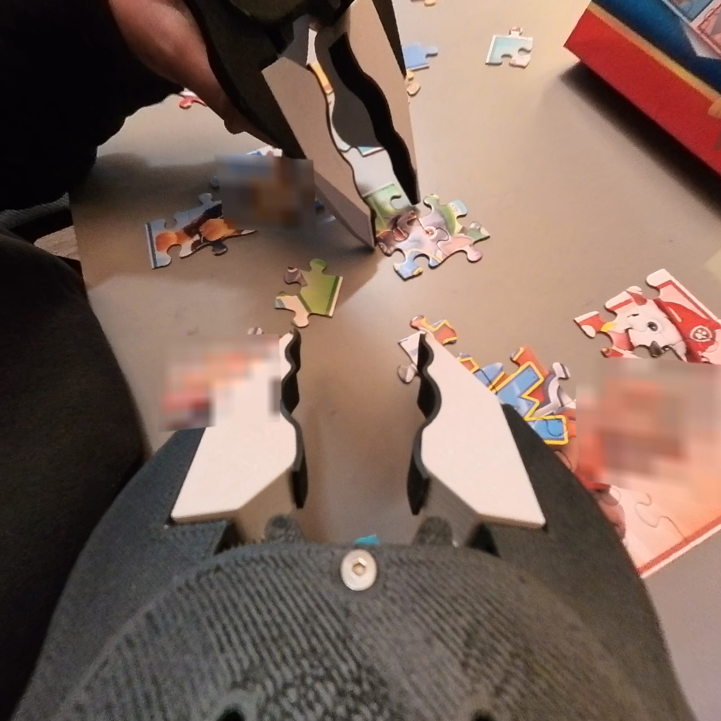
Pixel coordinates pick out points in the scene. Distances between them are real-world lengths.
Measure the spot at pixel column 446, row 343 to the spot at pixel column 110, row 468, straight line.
Roughly 7.5 in.
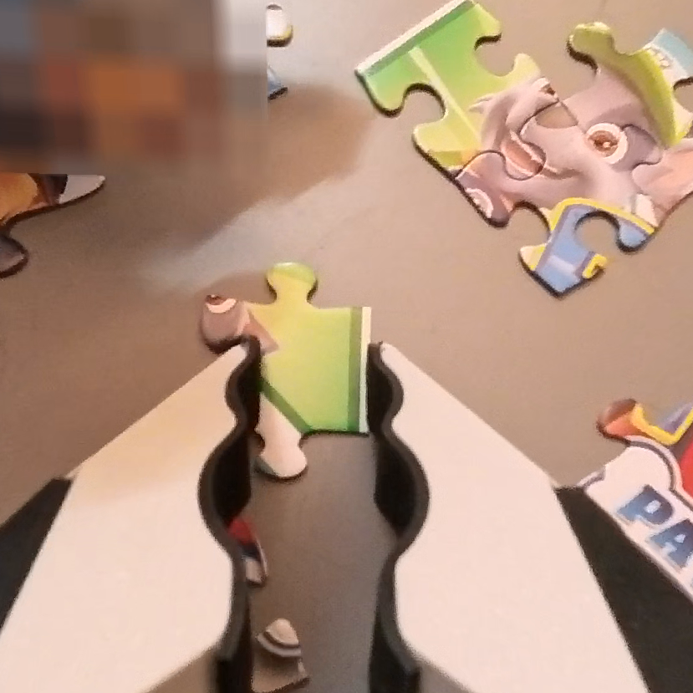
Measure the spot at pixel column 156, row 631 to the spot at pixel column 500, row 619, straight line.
Roughly 1.5 in.
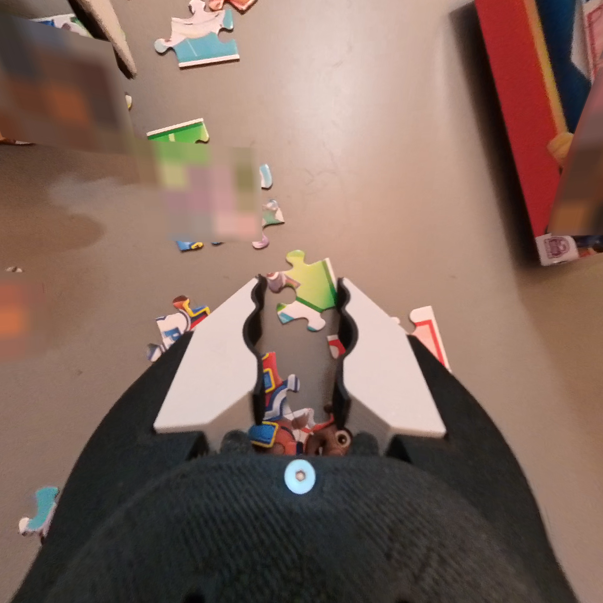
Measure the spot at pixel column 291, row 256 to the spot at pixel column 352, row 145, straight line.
Roughly 3.1 in.
